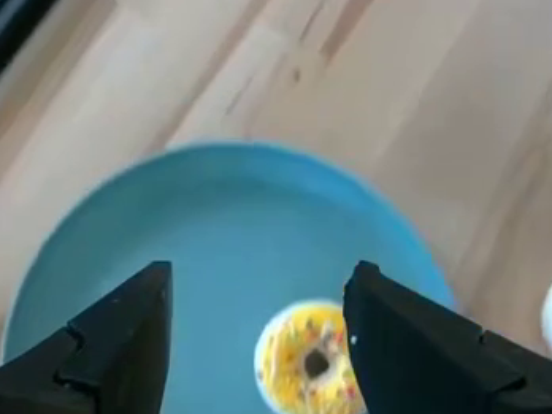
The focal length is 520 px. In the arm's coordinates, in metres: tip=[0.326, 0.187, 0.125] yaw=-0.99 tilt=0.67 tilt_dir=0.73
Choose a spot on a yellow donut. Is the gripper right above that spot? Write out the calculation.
Yellow donut: at (311, 364)
Spot straight below the gripper: (277, 326)
Offset right in the picture: about 0.012 m
Offset up in the picture: about -0.014 m
Picture right, in the arm's axes = (cos(yaw), sin(yaw)) = (cos(-0.99), sin(-0.99)) = (0.549, -0.836)
Picture up, in the arm's axes = (-sin(yaw), cos(yaw)) = (0.836, 0.549)
Move = offset right * picture right + offset up * picture up = 0.012 * (0.549, -0.836) + (-0.014) * (0.836, 0.549) = (-0.005, -0.018) m
Target = tip + move = (0.326, 0.187) + (-0.005, -0.018) = (0.321, 0.169) m
Length of the move = sqrt((-0.005)^2 + (-0.018)^2) = 0.019 m
Lined up (within 0.02 m)? 0.019 < 0.02, so yes
